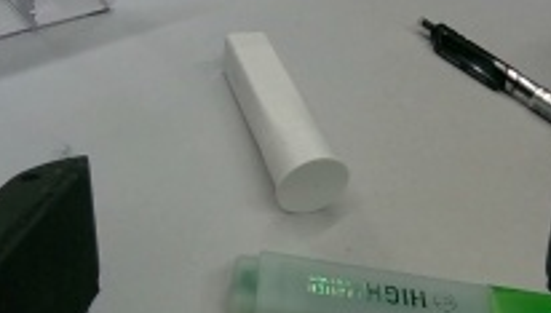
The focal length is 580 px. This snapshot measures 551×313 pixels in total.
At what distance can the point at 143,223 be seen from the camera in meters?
0.197

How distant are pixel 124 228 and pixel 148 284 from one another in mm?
23

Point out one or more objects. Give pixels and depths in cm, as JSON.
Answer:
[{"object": "highlighter", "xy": [407, 311], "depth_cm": 17.2}]

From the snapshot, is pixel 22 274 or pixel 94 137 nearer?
pixel 22 274

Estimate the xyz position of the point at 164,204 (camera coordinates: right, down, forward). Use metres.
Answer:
(-0.039, 0.017, 0.204)

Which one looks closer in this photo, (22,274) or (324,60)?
(22,274)

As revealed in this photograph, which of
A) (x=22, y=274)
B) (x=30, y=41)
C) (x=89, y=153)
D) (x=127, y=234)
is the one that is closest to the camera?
(x=22, y=274)

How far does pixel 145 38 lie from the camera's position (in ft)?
0.911

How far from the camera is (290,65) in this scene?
281mm

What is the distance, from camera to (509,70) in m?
0.292

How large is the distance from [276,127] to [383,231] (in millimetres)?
54

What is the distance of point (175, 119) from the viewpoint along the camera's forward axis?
23.8 cm

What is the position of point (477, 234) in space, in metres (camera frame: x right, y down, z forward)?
(0.076, 0.029, 0.219)

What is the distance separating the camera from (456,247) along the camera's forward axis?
21.2cm

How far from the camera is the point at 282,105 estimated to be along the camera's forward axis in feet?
0.724

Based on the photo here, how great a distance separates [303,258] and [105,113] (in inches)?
4.15

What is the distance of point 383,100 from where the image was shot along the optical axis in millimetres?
272

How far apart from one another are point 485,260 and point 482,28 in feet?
0.590
